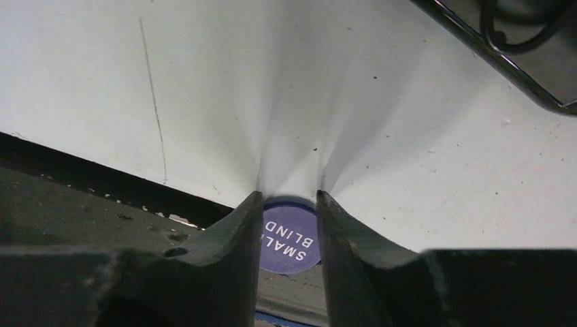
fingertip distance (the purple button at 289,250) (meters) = 0.04
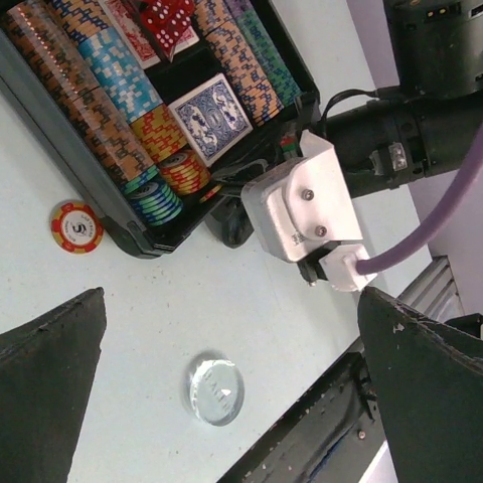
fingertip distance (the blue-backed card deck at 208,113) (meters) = 0.30
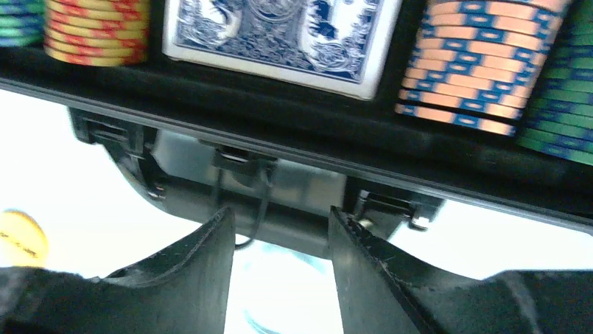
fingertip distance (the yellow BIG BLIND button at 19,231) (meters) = 0.20
